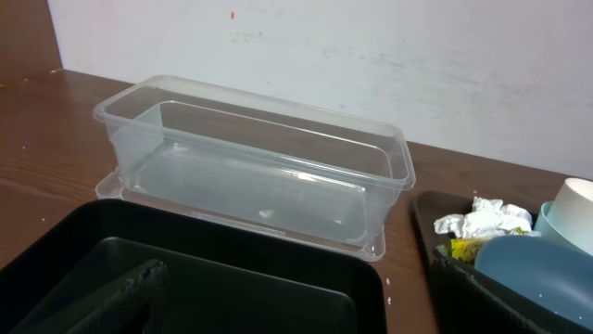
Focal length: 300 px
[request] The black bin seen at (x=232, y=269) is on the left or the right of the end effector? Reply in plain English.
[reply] Left!
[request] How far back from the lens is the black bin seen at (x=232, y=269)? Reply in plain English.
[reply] I'd say 28.3 cm.
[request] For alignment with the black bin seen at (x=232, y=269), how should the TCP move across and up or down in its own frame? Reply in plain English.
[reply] Move the gripper 6.2 cm left and 13.9 cm down.
